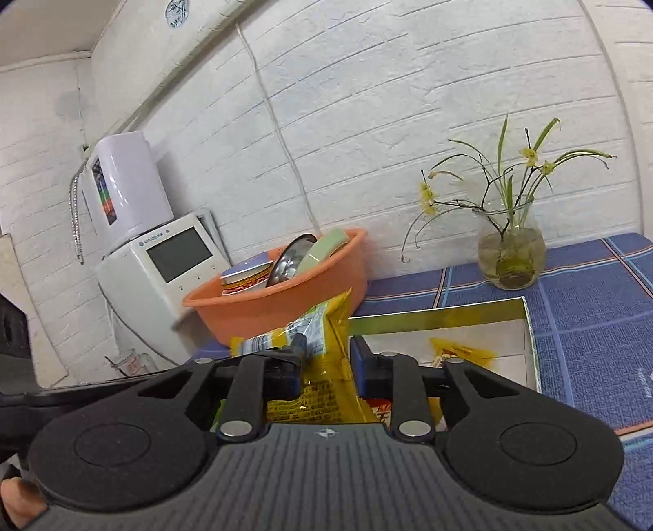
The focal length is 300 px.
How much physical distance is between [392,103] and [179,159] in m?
0.60

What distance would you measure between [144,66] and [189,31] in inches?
9.41

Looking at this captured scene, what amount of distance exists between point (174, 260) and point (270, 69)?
48.8 centimetres

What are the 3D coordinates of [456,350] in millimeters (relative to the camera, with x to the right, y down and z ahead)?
(125, 83, 271)

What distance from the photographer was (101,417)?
4.7 centimetres

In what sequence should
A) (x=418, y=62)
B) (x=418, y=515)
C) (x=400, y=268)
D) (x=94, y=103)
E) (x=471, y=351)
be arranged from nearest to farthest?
1. (x=418, y=515)
2. (x=471, y=351)
3. (x=418, y=62)
4. (x=400, y=268)
5. (x=94, y=103)

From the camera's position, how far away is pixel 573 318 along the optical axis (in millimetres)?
261

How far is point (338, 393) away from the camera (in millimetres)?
119

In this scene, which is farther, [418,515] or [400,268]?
[400,268]

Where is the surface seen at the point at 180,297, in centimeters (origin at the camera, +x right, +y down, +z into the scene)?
(-34.1, 7.4, 63.7)

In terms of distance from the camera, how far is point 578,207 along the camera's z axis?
386 mm

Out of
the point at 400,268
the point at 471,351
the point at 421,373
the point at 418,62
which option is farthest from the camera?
the point at 400,268

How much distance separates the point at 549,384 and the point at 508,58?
0.48m

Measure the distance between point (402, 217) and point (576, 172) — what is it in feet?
1.12

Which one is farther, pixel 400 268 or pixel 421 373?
pixel 400 268

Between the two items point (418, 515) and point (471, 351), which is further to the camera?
point (471, 351)

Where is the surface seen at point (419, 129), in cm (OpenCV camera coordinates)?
(15.7, -23.5, 47.2)

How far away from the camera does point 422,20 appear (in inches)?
14.88

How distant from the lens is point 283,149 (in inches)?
23.80

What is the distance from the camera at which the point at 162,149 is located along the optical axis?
763 mm

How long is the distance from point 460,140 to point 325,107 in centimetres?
26.0

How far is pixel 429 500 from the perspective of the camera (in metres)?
0.04

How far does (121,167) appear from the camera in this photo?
601 millimetres
